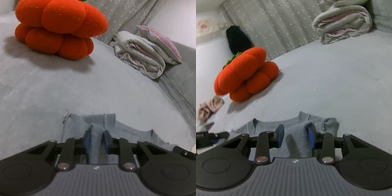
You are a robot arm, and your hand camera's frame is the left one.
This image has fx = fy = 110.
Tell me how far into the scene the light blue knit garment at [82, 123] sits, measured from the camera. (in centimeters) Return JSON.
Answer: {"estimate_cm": 19.3}
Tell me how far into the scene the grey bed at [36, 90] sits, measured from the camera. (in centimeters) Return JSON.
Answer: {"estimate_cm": 21.0}
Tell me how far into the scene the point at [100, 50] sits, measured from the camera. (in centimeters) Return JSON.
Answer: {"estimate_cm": 80.9}
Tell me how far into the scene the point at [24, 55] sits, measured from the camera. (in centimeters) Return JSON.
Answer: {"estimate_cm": 27.5}
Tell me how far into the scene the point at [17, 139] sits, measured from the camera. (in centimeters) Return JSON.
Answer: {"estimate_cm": 12.0}
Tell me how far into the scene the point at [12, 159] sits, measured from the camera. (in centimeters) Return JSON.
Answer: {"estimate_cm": 5.2}
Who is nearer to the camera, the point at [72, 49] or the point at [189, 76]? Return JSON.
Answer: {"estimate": "point at [72, 49]"}
